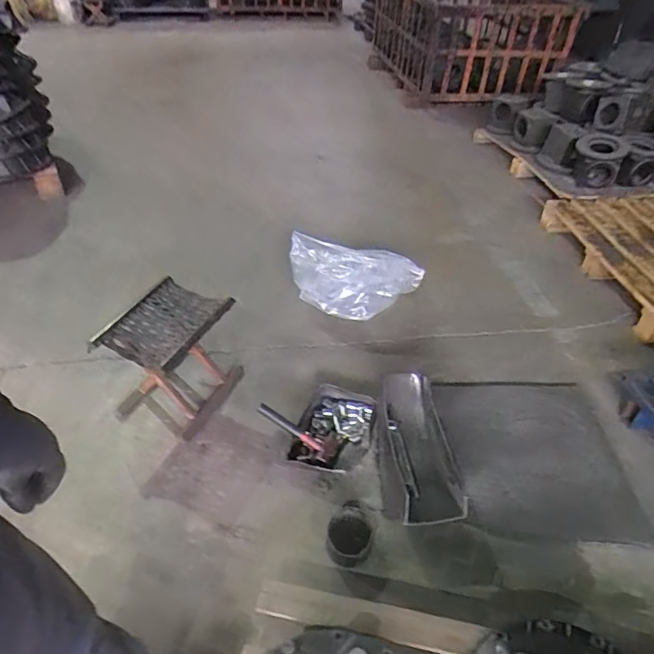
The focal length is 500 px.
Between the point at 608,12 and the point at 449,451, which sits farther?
the point at 608,12

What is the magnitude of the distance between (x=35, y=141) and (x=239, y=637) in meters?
2.441

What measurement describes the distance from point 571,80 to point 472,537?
204.1 centimetres

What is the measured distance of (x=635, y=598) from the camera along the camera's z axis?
3.721 feet

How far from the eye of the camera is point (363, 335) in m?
1.835

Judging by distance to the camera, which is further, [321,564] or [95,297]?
[95,297]

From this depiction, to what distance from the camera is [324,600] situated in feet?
3.308

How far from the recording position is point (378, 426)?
4.778ft

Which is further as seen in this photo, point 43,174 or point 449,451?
point 43,174

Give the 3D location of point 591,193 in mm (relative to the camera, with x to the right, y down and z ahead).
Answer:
(1198, -604, 2270)

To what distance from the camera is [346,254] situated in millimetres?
1840

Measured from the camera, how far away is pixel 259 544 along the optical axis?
121.6cm

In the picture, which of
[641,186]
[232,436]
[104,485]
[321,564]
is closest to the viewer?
[321,564]

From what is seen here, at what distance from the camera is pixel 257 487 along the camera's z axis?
130.5cm

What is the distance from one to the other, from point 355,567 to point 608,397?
0.910 metres

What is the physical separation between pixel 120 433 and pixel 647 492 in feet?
4.674

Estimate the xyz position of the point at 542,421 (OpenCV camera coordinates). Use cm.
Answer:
(64.3, 28.1, 149.4)

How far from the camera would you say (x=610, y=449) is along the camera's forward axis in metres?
1.387

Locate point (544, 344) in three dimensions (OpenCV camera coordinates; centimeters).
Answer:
(75.6, 6.2, 174.0)

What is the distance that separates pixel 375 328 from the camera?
184.2 centimetres

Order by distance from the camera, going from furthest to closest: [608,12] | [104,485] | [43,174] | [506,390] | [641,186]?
[43,174], [641,186], [608,12], [506,390], [104,485]

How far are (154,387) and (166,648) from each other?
72.0 cm

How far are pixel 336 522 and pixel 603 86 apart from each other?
6.556 feet
